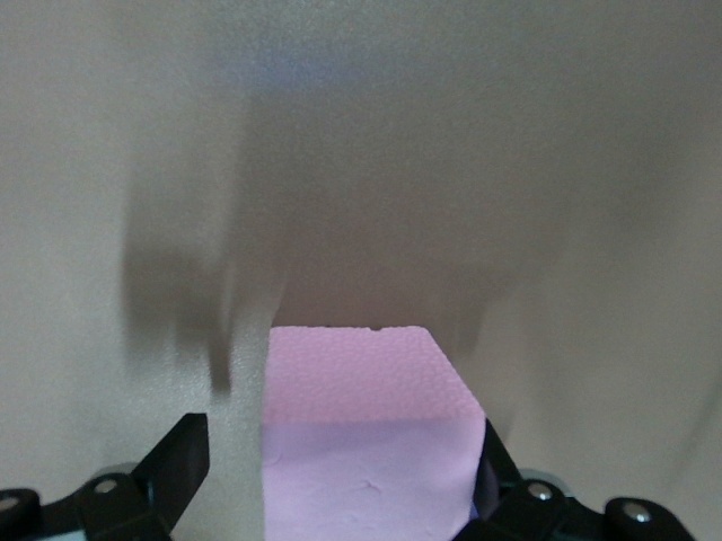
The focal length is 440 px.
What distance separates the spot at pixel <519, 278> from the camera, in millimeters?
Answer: 173 millimeters
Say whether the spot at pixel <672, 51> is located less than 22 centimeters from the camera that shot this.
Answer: yes
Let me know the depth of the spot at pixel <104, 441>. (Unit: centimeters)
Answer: 16.6 centimeters
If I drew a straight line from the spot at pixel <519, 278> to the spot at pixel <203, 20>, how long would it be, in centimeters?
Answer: 14.2 centimeters
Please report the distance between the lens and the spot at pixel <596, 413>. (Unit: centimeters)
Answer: 19.8 centimeters
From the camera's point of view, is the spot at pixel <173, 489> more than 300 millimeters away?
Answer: no
